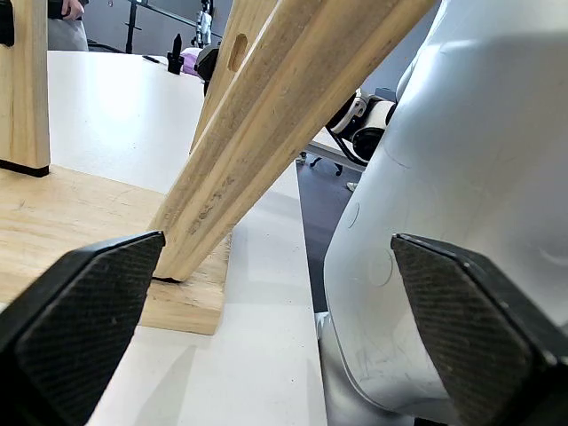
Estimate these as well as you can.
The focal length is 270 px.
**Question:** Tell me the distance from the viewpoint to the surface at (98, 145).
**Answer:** 370 mm.

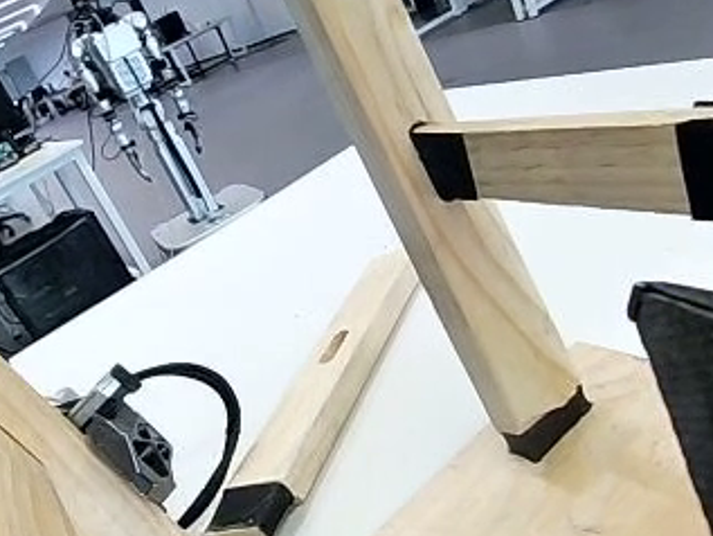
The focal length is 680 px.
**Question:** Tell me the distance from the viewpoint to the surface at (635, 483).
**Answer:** 254 mm.

